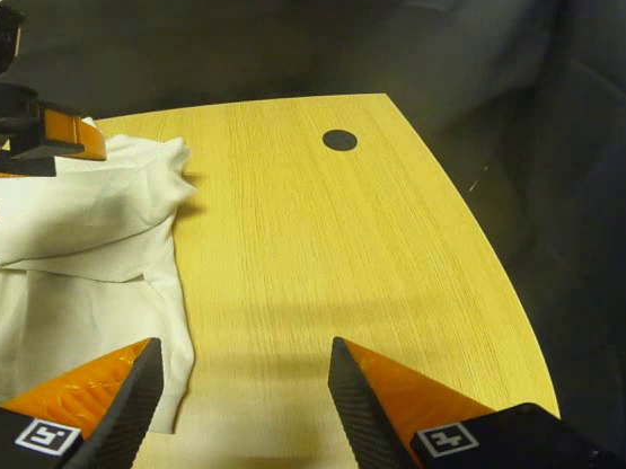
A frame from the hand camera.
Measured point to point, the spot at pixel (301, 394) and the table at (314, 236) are 20.7 cm apart.
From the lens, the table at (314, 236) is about 43.1 cm away.
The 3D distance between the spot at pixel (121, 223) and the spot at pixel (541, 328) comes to 87.2 cm.
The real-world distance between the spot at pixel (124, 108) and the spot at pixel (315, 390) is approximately 60.9 cm.
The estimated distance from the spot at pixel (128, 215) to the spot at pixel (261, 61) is 38.1 cm.
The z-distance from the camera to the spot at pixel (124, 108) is 56.4 cm.
